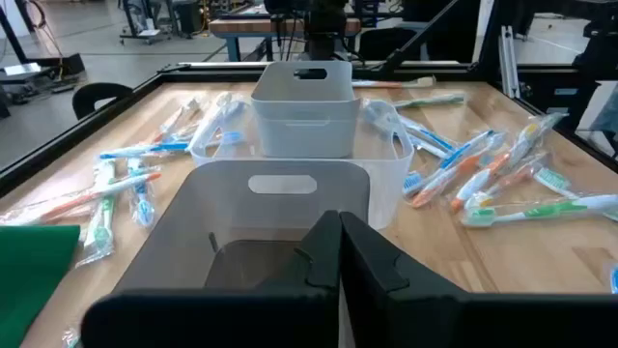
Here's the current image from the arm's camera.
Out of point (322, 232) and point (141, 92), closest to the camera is point (322, 232).
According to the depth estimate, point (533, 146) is 44.6 cm from the camera.
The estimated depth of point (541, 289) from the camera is 25.2 cm.
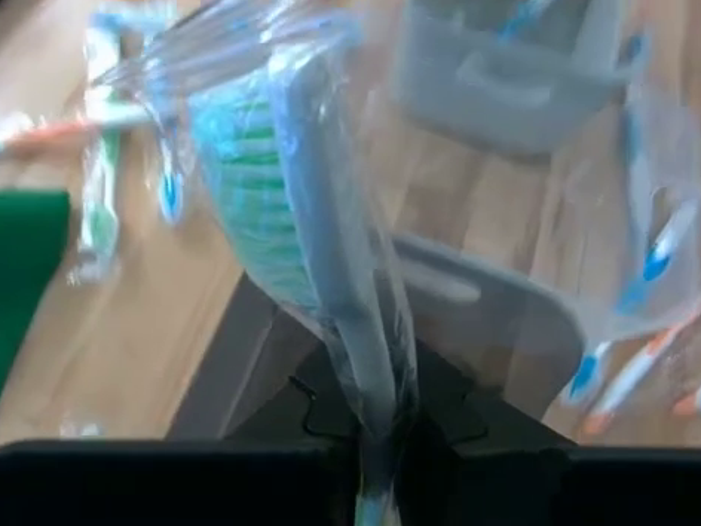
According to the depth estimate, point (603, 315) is 30.8 cm from the camera.
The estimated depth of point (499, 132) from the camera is 33.8 cm.
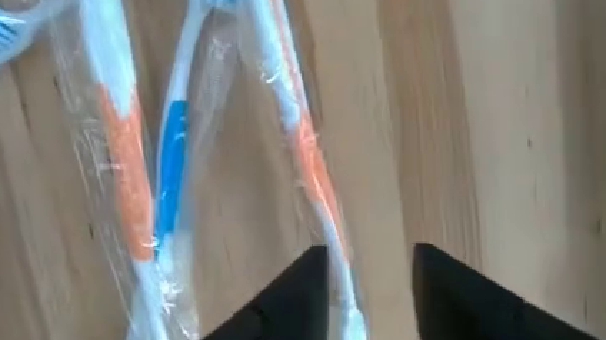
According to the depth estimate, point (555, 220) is 19.0 cm from the camera.
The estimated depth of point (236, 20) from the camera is 15.9 cm.
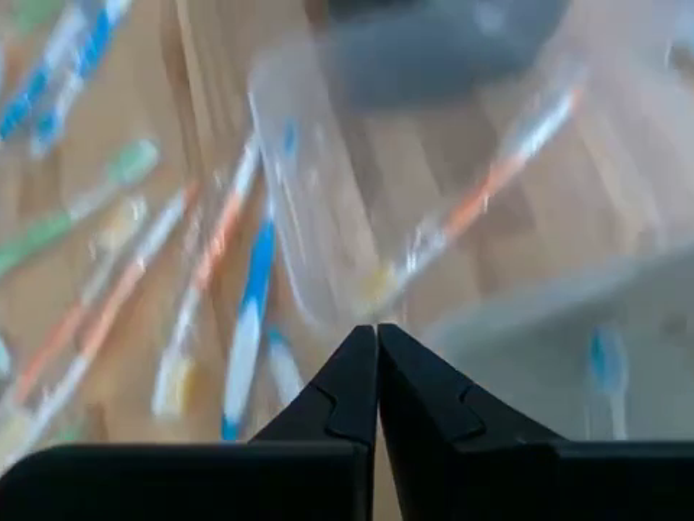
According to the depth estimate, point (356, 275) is 25.1 cm from the camera.
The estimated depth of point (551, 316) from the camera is 23.4 cm.
